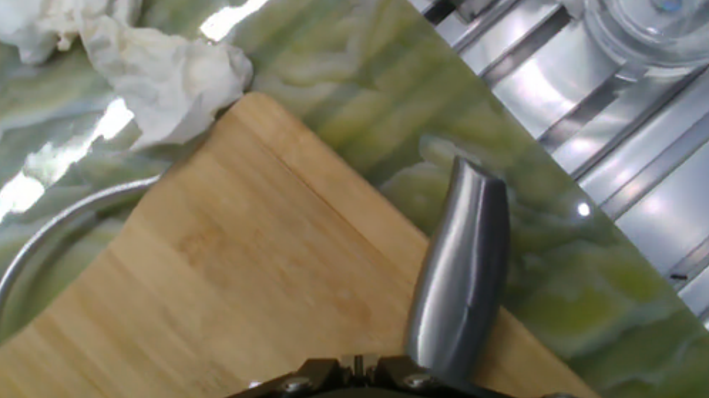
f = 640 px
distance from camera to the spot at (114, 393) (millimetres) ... 277
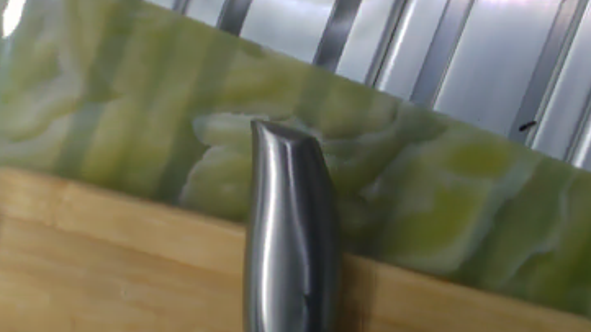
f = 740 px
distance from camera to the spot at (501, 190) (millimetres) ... 280
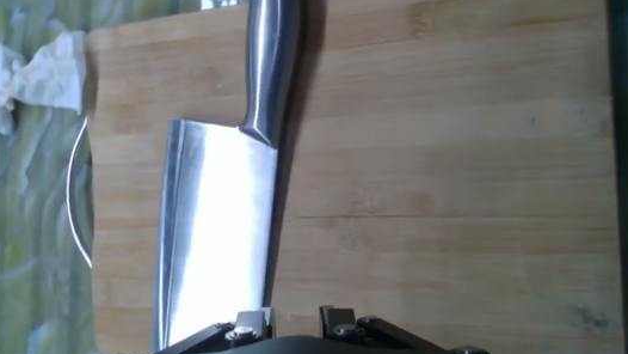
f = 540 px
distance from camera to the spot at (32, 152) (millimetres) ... 432
